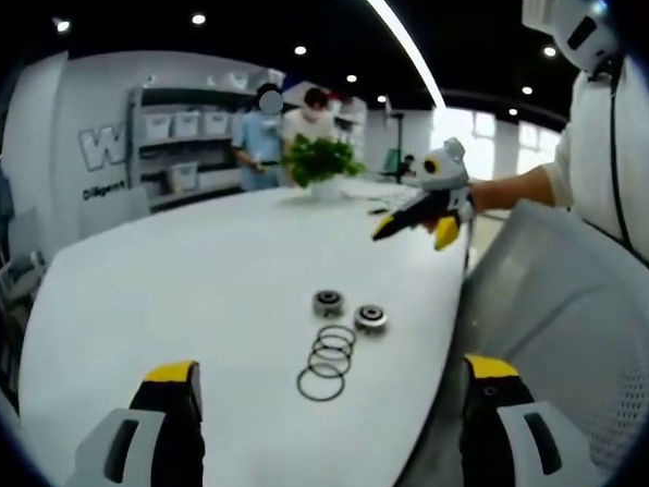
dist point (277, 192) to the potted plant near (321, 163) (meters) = 0.5
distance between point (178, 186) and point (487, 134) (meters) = 5.7
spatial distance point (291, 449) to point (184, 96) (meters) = 2.7
